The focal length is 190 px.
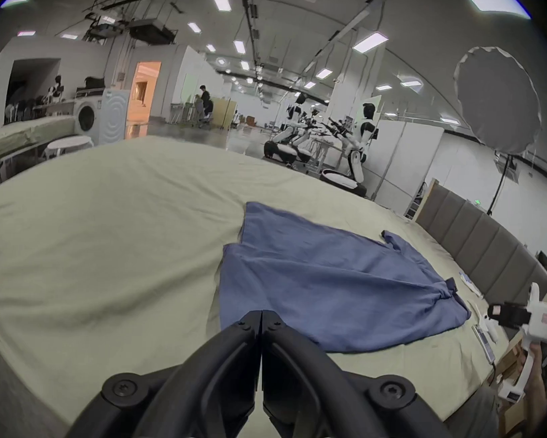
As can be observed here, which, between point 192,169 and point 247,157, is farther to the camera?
point 247,157

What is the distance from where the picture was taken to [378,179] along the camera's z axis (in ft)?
11.36

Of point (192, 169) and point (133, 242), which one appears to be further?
point (192, 169)

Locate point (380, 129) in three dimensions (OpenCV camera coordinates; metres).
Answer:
(2.439, -2.036, 3.619)

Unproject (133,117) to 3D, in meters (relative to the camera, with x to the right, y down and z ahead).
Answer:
(-5.202, -3.991, 5.276)

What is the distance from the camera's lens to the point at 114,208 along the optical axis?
264 mm

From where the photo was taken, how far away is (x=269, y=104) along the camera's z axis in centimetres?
704.3

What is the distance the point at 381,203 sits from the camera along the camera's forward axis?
10.627ft

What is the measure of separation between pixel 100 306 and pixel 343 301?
30.6cm

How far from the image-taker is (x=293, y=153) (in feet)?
12.67

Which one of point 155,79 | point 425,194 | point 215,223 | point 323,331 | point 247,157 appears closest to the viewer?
point 323,331

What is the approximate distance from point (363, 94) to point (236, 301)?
705.1cm

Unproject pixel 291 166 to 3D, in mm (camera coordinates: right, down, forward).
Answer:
(376, -1065, 3735)

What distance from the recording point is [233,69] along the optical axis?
6.43 m

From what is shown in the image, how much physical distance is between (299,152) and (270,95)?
4.02 m

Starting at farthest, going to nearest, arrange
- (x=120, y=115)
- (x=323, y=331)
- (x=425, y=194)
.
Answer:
(x=120, y=115) → (x=425, y=194) → (x=323, y=331)

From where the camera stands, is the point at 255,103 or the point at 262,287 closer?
the point at 262,287

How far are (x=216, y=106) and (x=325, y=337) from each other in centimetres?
820.5

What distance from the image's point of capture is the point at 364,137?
230.4 centimetres

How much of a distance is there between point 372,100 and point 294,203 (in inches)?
163.09

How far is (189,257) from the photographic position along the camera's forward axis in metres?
0.24

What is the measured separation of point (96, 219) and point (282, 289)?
0.32 meters

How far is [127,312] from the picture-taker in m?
0.14
